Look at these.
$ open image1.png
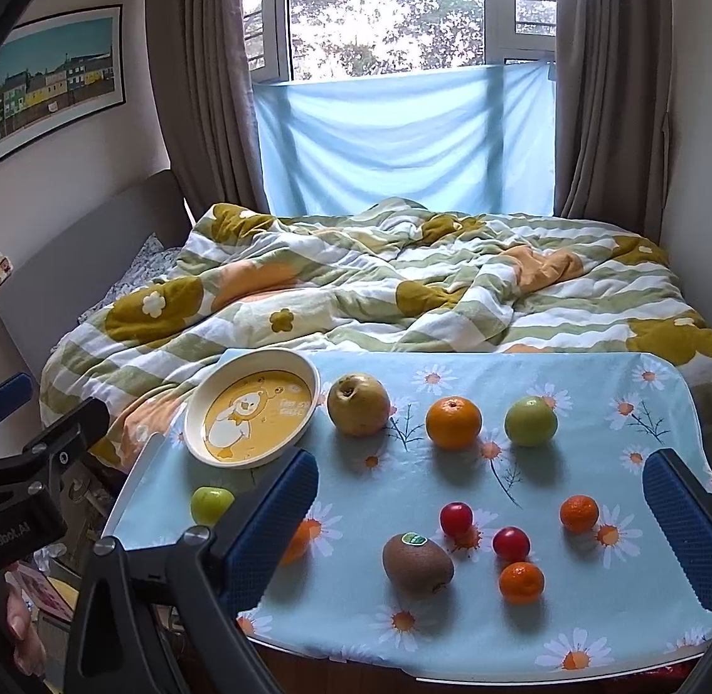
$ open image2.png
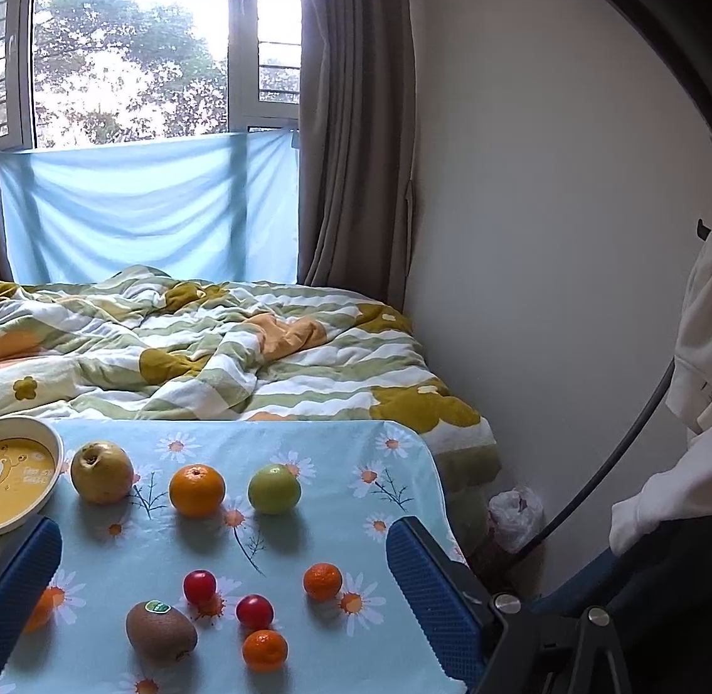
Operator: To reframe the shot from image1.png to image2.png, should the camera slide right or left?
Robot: Right.
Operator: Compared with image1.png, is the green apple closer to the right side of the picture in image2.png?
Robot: No.
